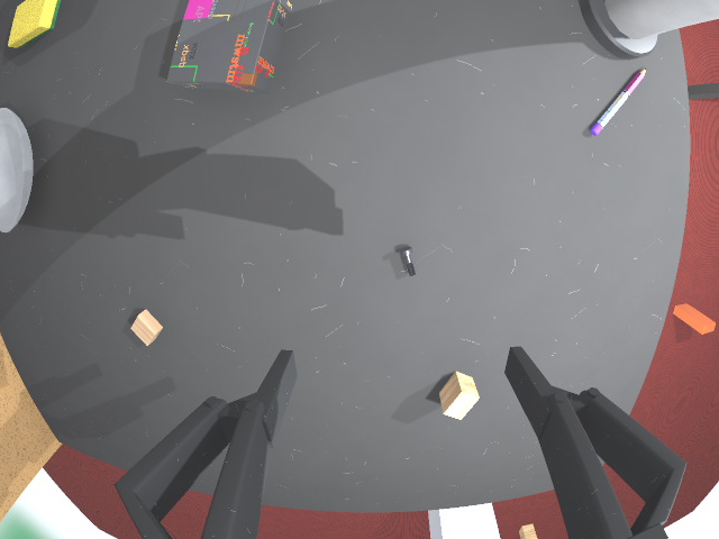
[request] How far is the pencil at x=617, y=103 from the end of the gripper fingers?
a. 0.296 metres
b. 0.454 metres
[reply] a
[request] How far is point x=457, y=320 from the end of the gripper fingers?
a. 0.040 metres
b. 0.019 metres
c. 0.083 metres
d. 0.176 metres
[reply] d
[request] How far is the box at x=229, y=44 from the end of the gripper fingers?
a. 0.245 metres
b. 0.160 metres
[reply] a
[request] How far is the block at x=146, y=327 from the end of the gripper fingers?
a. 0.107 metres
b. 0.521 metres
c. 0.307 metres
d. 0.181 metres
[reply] c
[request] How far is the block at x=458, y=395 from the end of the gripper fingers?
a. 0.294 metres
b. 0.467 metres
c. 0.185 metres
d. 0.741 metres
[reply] c
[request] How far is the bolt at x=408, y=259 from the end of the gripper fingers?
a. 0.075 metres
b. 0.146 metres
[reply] b
